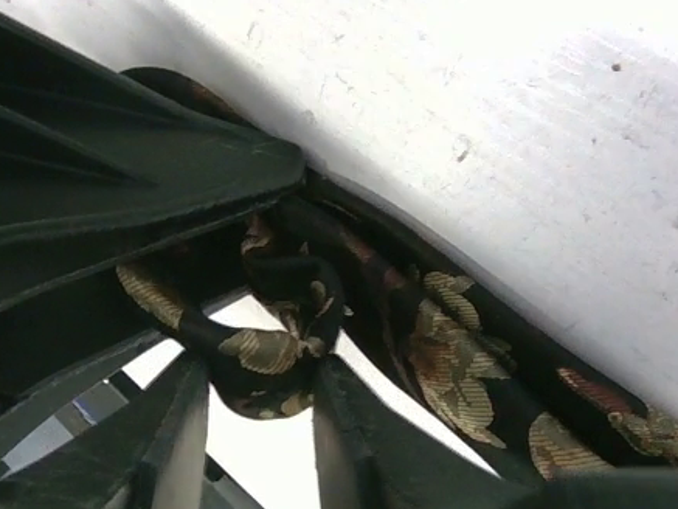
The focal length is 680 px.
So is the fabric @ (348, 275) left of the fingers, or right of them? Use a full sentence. Aligning the TCP with the fabric @ (348, 275) requires a shift to the right.
